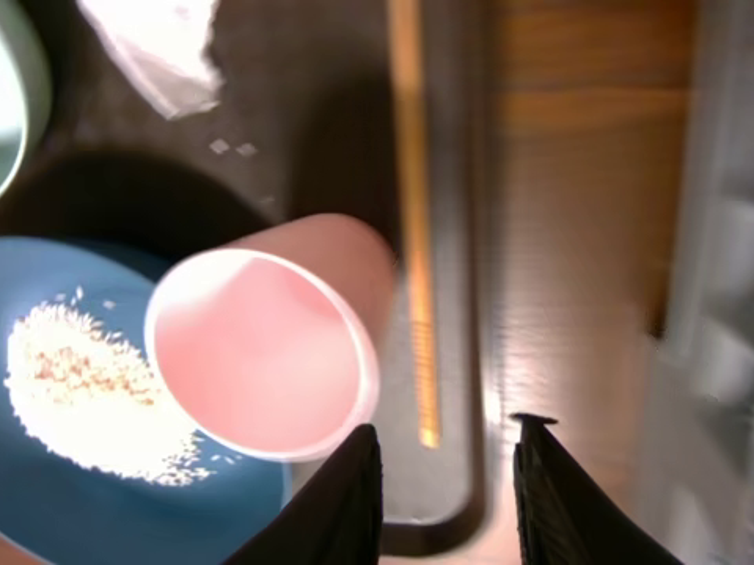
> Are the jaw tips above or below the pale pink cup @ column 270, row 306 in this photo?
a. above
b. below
b
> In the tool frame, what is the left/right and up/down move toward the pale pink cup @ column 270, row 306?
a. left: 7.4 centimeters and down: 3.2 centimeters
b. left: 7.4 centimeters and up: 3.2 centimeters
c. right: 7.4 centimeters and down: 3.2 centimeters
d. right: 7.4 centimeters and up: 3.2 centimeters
a
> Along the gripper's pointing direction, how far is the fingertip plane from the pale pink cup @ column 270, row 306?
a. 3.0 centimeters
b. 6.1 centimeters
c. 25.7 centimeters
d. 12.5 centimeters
d
